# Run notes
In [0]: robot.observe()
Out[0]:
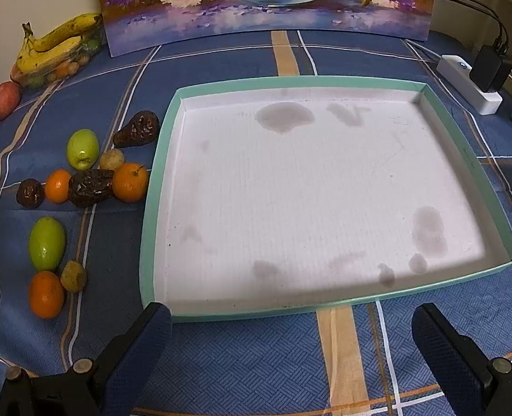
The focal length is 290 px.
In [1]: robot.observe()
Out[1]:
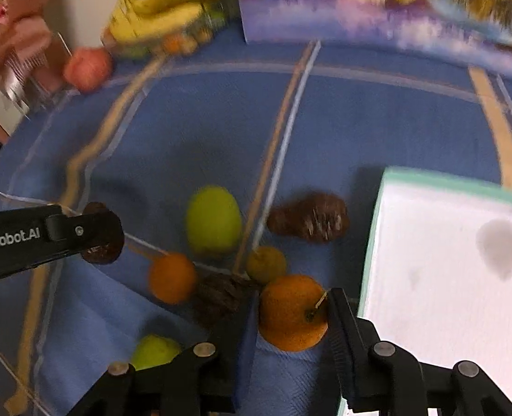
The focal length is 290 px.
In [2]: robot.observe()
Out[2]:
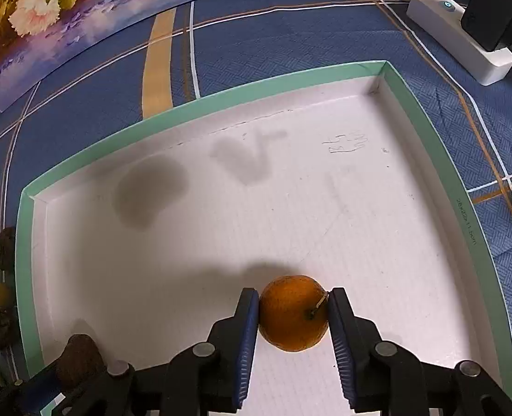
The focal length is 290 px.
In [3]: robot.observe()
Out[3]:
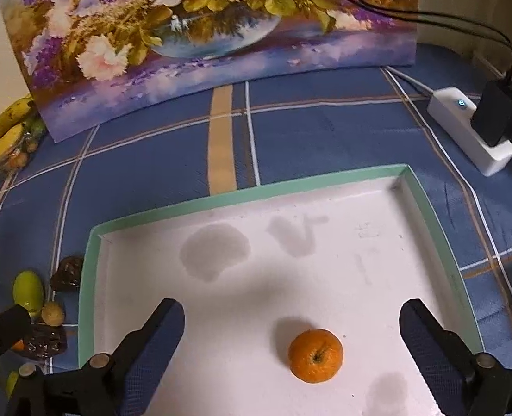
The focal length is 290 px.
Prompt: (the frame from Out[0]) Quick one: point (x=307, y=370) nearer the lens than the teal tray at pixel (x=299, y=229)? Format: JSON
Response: {"answer": true}

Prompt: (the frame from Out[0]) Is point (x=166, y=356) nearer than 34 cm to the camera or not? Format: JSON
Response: {"answer": true}

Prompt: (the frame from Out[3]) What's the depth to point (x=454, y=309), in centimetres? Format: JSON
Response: {"answer_cm": 15.9}

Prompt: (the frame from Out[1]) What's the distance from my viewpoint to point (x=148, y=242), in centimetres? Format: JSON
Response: {"answer_cm": 22.1}

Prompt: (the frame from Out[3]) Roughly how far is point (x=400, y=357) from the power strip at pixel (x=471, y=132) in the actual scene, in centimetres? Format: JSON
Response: {"answer_cm": 23.4}

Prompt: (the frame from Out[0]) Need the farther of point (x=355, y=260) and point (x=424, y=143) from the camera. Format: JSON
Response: {"answer": "point (x=424, y=143)"}

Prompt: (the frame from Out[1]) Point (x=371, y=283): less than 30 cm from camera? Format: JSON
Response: {"answer": true}

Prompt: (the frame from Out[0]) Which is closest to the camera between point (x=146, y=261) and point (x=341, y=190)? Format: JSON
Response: {"answer": "point (x=146, y=261)"}

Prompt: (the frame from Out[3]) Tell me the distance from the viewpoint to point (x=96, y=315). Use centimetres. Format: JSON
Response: {"answer_cm": 20.6}

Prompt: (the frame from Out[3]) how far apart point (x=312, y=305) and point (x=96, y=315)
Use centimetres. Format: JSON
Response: {"answer_cm": 18.1}

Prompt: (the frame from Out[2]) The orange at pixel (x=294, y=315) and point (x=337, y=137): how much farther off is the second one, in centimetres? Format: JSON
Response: {"answer_cm": 5.6}

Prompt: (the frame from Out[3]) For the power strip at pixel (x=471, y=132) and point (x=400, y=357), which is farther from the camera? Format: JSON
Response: {"answer": "power strip at pixel (x=471, y=132)"}

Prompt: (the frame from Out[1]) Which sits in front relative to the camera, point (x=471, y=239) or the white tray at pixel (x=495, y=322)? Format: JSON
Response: {"answer": "white tray at pixel (x=495, y=322)"}

